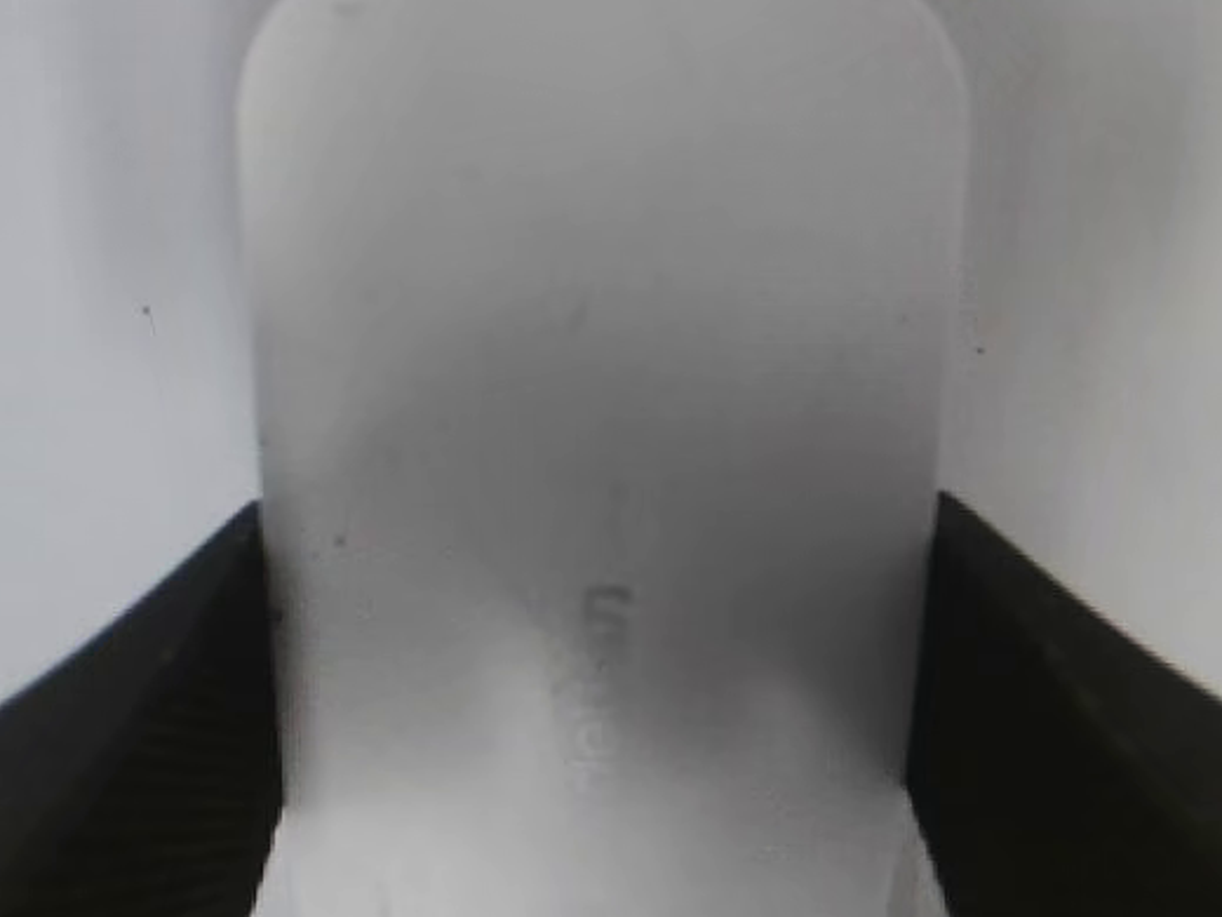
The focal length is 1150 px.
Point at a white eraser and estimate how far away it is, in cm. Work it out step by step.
Pixel: (602, 398)
Edge pixels: (262, 438), (936, 438)
Span in pixels = 936 - 262 = 674 px
Real span ≈ 6.0 cm
Distance = focal length × real span / span in pixels = 1150 × 6.0 / 674 = 10.2 cm
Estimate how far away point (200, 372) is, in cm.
15.3
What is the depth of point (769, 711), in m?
0.109
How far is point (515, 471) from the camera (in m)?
0.102
